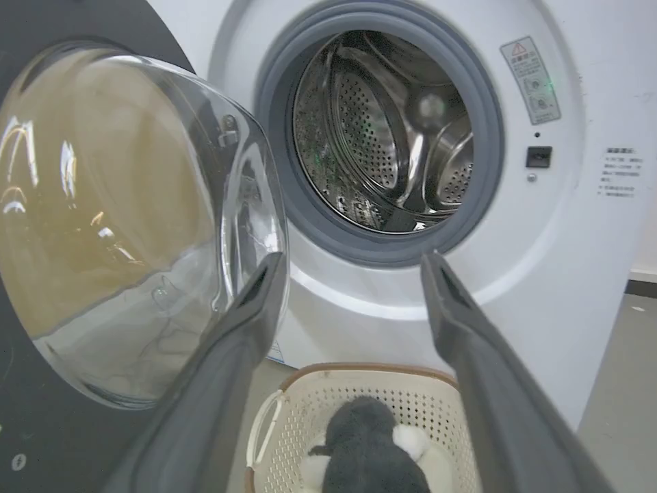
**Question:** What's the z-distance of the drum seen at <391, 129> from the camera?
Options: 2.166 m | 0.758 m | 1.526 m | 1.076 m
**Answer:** 0.758 m

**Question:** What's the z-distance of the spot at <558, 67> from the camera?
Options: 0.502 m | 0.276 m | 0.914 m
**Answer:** 0.276 m

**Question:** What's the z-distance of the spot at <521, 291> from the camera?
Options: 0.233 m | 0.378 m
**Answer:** 0.378 m

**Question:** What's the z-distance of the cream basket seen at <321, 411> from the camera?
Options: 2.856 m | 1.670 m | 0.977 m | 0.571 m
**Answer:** 0.571 m

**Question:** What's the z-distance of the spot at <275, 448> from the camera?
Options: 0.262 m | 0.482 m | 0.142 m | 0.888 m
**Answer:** 0.482 m

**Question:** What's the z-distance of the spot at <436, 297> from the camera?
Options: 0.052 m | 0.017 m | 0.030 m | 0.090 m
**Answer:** 0.090 m

